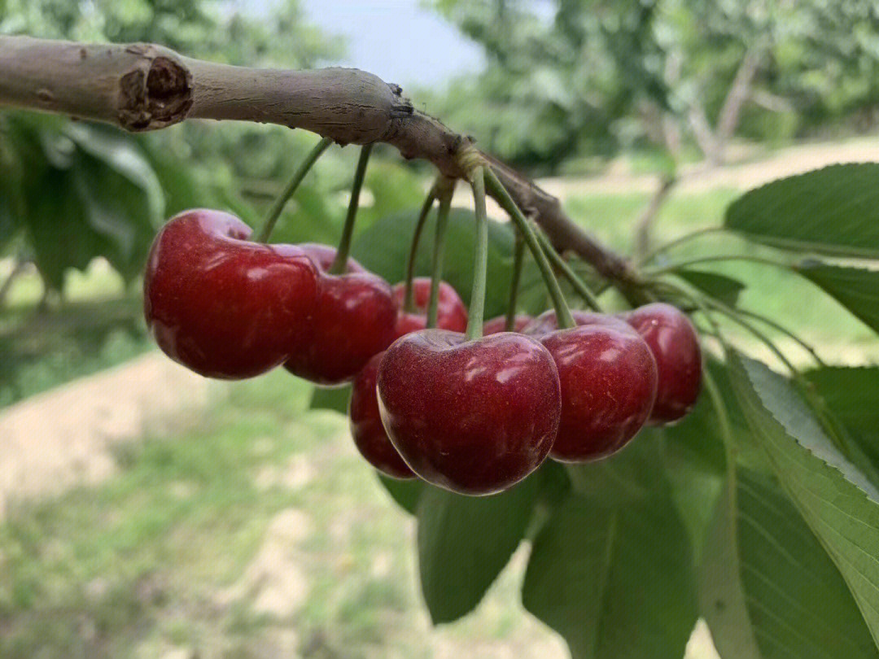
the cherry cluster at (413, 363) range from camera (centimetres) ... 19
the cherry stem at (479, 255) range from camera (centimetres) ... 20
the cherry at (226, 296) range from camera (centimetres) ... 21
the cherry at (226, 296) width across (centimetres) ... 3
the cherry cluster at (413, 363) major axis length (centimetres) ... 9
